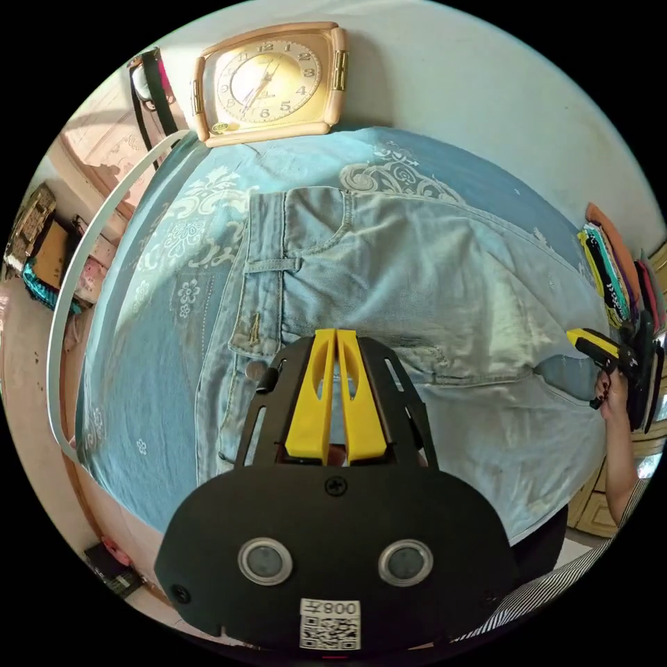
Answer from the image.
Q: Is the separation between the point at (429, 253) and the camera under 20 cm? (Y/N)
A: N
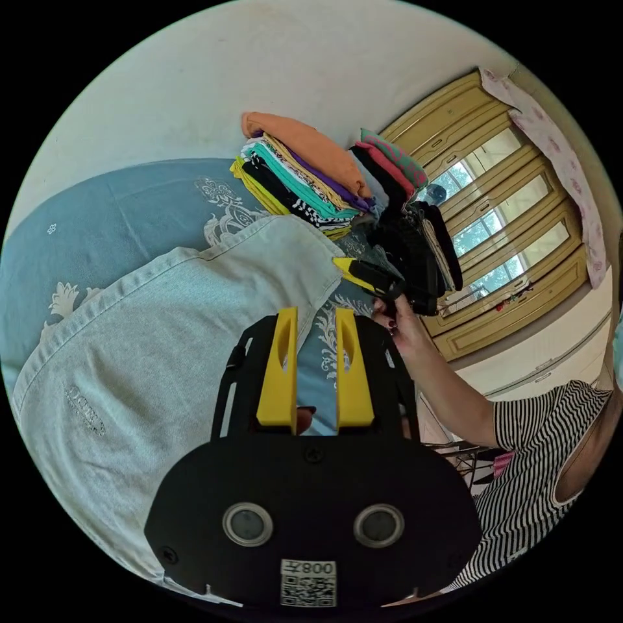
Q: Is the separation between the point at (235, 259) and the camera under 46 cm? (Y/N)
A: Y
